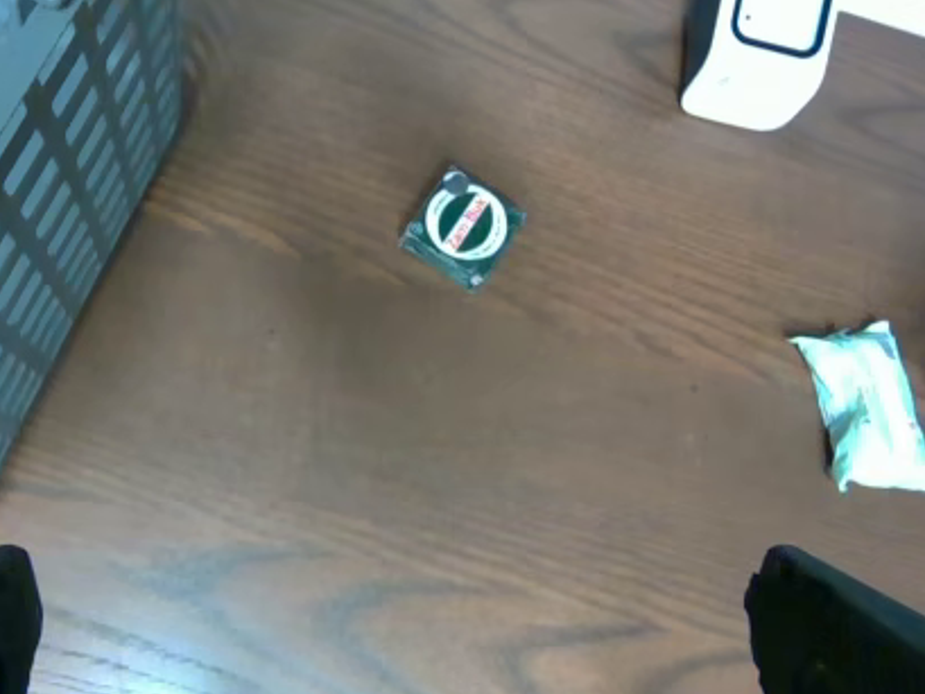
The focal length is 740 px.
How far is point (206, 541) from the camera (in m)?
0.45
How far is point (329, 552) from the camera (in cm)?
45.3
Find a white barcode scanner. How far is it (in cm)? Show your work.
Position in the image: (767, 3)
Edges: (691, 12), (828, 42)
Apparent span = √((828 - 691)² + (42 - 12)²) = 140 px
Actual span ≈ 10.2 cm
Depth = focal length × actual span / apparent span = 740 × 10.2 / 140 = 53.9 cm
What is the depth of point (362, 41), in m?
0.55
